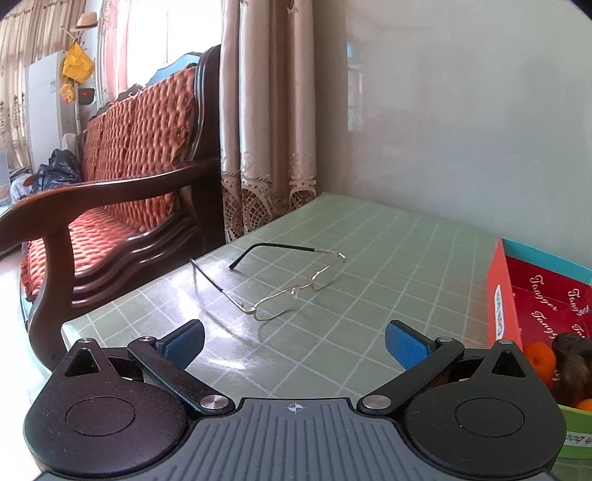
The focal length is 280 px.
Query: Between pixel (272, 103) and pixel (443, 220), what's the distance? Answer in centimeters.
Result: about 41.6 centimeters
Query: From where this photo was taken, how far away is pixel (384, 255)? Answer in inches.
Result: about 13.6 inches
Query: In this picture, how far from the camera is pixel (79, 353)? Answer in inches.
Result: about 2.7 inches
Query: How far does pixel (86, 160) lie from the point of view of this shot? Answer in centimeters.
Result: about 132.8 centimeters
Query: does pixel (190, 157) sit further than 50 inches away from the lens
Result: no
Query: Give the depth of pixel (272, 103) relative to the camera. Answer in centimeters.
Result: about 51.9 centimeters
